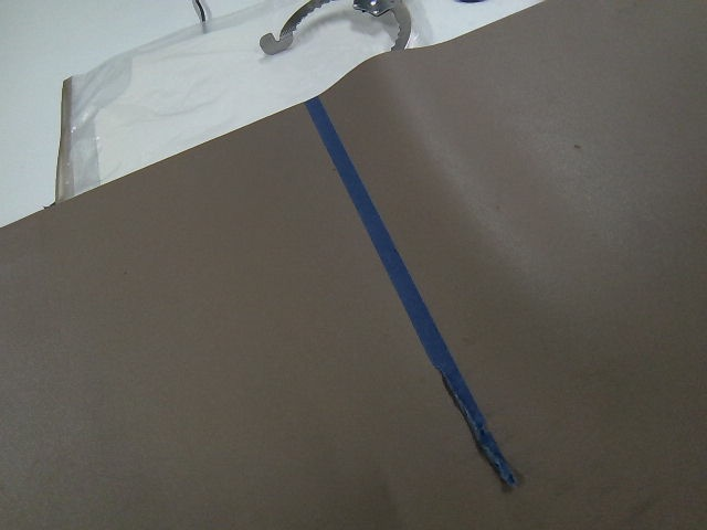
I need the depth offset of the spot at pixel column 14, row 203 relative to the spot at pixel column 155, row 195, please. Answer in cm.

By about 17 centimetres.

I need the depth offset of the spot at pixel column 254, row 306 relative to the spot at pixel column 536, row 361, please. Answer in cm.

By about 4 centimetres.

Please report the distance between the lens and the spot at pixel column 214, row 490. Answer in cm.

It's about 24 centimetres away.

